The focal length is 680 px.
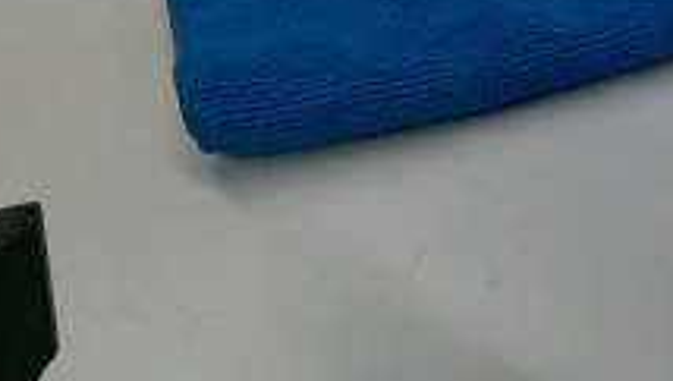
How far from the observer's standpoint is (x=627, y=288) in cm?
15.5

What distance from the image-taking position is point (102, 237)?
19.3 cm

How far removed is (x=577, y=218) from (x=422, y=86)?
2.12 inches

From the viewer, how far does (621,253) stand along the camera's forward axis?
0.161 meters

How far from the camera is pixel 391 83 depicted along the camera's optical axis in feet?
0.620

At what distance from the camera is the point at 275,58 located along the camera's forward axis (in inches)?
7.68

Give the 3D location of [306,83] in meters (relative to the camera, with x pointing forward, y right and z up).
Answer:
(0.189, -0.008, 0.030)

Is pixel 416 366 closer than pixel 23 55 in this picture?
Yes

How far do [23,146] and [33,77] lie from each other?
0.037 metres

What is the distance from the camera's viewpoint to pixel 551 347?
5.90 inches

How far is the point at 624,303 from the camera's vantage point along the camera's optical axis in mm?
153

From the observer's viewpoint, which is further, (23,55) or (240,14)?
(23,55)

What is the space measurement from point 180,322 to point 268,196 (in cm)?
4.3

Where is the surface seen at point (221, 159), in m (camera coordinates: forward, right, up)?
(0.204, -0.035, 0.009)

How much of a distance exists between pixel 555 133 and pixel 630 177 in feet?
0.076

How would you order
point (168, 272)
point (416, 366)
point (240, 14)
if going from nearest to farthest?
point (416, 366), point (168, 272), point (240, 14)

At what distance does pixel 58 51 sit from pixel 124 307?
0.125m

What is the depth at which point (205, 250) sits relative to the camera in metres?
0.184

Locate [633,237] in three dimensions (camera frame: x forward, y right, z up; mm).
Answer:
(163, 70, -11)

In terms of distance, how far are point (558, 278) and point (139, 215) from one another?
11.4 centimetres

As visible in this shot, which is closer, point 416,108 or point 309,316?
point 309,316

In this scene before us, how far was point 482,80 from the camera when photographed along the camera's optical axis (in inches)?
7.45

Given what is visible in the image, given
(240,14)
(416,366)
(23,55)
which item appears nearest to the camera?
(416,366)
